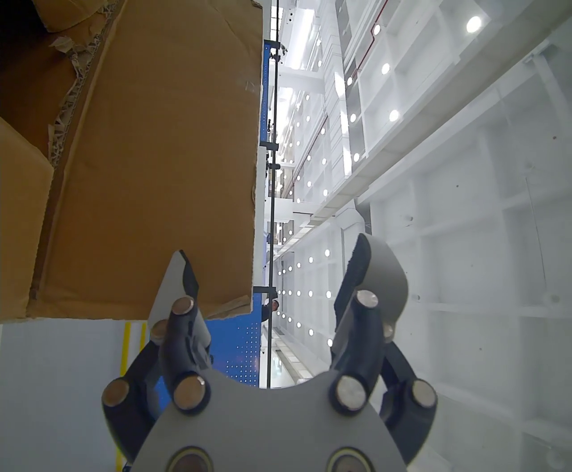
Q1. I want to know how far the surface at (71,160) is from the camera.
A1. 124 mm

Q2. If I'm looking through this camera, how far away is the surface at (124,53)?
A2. 146 mm

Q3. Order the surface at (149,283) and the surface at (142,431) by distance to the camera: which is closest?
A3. the surface at (142,431)

